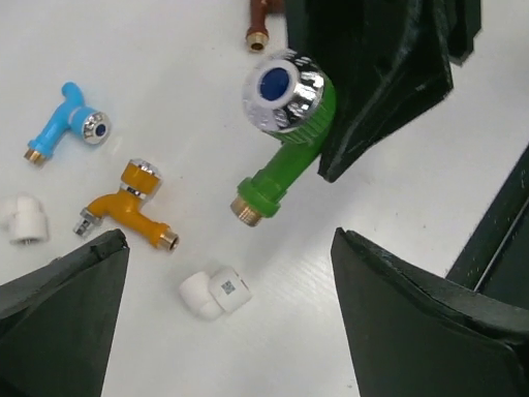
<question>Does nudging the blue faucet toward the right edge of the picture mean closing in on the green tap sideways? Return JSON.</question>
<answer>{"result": "yes"}</answer>
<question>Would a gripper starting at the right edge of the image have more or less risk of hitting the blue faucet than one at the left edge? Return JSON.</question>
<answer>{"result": "less"}</answer>
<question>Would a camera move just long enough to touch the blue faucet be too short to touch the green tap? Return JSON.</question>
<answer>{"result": "no"}</answer>
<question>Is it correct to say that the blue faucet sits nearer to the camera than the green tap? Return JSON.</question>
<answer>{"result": "no"}</answer>
